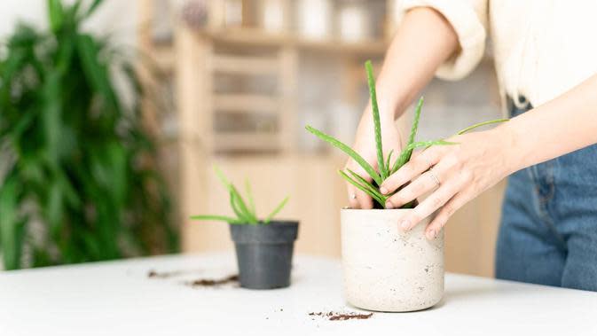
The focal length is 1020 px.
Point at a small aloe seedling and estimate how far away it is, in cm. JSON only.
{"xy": [380, 161], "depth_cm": 126.0}
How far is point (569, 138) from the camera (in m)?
1.247
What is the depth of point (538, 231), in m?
1.557
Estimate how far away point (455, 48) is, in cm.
156.6
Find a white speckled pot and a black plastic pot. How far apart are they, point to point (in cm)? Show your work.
White speckled pot: pixel (389, 261), depth ≈ 124.2 cm
Black plastic pot: pixel (264, 253), depth ≈ 144.5 cm
Gap across the image ≈ 15.9 cm
Depth gap = 144.5 - 124.2 = 20.3 cm
Distance = √(gap across the image² + depth gap²) = √(15.9² + 20.3²) = 25.8 cm
